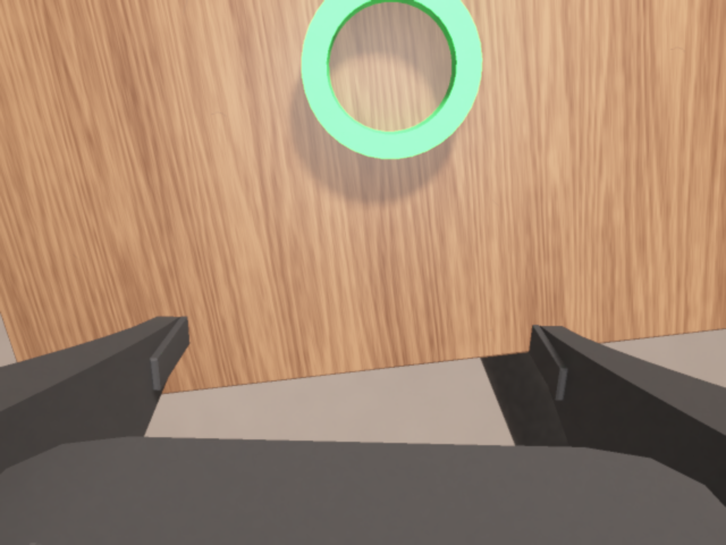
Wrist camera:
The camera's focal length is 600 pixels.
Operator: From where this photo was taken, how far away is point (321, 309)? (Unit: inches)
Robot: Roughly 16.4 in
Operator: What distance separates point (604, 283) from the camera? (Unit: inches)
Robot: Roughly 16.1 in
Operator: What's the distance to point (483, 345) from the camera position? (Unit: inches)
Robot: Roughly 16.7 in
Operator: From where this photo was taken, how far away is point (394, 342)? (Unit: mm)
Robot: Roughly 424 mm
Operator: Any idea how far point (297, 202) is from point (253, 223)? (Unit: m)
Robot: Roughly 0.033 m
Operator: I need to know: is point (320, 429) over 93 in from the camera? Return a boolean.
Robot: False
